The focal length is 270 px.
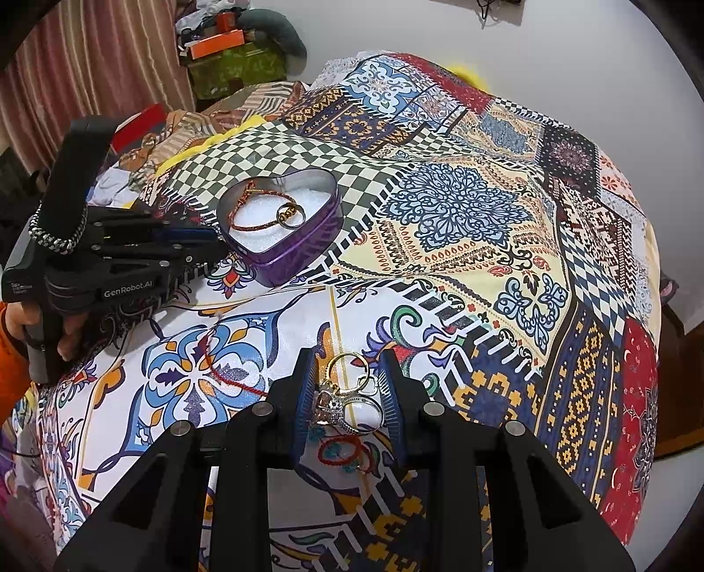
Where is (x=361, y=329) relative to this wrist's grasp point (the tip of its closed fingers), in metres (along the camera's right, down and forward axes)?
(0.008, -0.018, 0.002)

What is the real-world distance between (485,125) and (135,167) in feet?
2.97

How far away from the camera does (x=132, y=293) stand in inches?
4.79

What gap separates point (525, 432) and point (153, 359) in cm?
17.5

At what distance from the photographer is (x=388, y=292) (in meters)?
0.14

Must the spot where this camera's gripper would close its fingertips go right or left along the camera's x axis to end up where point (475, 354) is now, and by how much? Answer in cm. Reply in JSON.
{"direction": "right", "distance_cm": 6.8}

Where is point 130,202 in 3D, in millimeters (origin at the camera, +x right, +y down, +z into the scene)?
(-495, -208, 466)

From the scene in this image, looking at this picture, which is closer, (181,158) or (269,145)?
(269,145)

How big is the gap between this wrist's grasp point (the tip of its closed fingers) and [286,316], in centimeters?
4.0

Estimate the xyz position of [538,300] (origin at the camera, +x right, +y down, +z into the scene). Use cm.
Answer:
(12.4, 0.6, 14.0)

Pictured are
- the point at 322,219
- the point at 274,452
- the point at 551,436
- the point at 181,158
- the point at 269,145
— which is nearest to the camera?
the point at 274,452

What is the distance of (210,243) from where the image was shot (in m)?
0.19

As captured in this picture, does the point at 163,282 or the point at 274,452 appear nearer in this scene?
the point at 274,452

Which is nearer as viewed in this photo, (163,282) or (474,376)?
(474,376)

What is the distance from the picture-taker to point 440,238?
0.643ft

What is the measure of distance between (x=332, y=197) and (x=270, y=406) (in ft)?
0.50

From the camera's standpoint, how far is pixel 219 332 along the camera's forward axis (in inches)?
5.35

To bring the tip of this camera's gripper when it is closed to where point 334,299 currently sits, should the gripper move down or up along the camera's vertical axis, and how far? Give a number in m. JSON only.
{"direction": "up", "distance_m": 0.032}

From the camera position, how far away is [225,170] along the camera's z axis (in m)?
0.26

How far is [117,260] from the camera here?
122 mm

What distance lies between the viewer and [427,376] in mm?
121

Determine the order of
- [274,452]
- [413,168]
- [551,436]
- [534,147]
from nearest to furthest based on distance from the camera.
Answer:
1. [274,452]
2. [551,436]
3. [413,168]
4. [534,147]

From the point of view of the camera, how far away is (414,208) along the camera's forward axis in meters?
0.21

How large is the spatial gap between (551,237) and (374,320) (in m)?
0.20

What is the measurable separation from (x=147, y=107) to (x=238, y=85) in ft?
2.64

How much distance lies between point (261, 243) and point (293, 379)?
110mm

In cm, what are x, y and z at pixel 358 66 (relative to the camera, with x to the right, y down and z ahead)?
(3.0, -42.7, 38.6)
